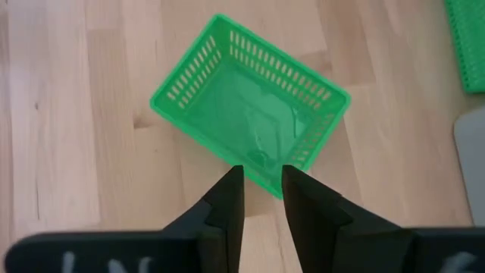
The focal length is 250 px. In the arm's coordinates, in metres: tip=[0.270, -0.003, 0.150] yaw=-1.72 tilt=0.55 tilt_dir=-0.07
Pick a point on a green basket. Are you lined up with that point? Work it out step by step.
Green basket: pixel (255, 105)
Spot straight below the gripper: (260, 181)
Gap right in the image ≈ -0.004 m
Gap up in the image ≈ 0.084 m
Image right, in the arm's axes = (cos(yaw), sin(yaw)) = (cos(-1.72), sin(-1.72)) = (-0.149, -0.989)
Image up, in the arm's axes = (-sin(yaw), cos(yaw)) = (0.989, -0.149)
Move = gap right * image right + gap up * image up = -0.004 * (-0.149, -0.989) + 0.084 * (0.989, -0.149) = (0.084, -0.009) m
Target = tip + move = (0.270, -0.003) + (0.084, -0.009) = (0.354, -0.012) m
Length of the move = sqrt(0.084^2 + (-0.009)^2) = 0.084 m
Lined up (within 0.02 m)? 0.084 >= 0.02, so no
